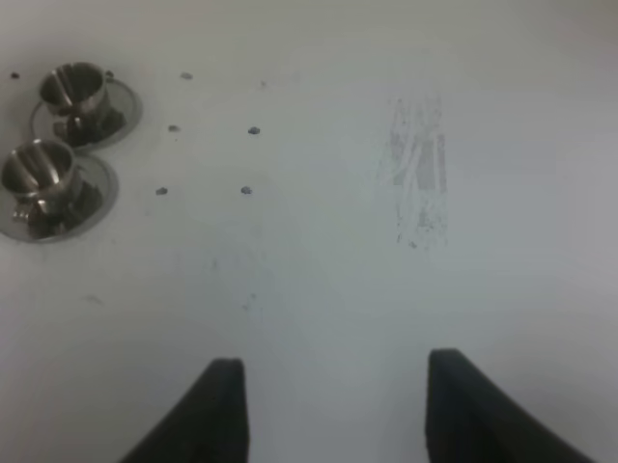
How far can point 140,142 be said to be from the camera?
50.7cm

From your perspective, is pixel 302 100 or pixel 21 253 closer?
pixel 21 253

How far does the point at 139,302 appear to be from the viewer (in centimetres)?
40.9

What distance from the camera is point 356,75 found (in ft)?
1.796

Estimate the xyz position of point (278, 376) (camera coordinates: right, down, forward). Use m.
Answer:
(-0.018, 0.090, 0.370)

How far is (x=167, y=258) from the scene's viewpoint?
430 mm

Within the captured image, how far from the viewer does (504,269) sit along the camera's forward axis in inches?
16.18

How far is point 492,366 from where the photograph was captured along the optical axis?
36.9 cm

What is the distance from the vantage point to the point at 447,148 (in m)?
0.485

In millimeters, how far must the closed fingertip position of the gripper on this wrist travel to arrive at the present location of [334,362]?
260

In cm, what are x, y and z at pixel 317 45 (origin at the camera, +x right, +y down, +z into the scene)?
(1.0, -18.8, 57.9)

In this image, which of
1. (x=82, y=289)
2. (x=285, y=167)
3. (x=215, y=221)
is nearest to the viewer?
(x=82, y=289)

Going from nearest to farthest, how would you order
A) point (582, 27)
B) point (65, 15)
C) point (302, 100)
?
point (302, 100)
point (582, 27)
point (65, 15)

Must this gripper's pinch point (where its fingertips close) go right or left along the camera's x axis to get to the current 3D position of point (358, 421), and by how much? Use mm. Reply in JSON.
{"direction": "right", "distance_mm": 26}

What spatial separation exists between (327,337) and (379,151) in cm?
17.7

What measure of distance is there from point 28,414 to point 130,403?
0.062 meters

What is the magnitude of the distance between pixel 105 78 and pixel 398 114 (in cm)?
25.5

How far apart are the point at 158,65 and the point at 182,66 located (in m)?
0.024

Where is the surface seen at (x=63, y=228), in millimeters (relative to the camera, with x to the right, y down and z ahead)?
(-184, -5, 442)

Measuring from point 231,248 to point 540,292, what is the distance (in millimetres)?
220

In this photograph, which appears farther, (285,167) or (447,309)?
(285,167)

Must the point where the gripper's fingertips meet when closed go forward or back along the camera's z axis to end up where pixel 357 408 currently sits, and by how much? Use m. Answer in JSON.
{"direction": "forward", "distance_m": 0.236}

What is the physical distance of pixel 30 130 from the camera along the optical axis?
20.31 inches

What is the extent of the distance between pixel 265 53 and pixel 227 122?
0.102 meters

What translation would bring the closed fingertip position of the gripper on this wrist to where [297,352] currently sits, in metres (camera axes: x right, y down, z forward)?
(-0.011, 0.046, 0.259)

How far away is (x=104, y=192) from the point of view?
46.6 centimetres

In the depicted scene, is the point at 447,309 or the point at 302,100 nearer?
the point at 447,309
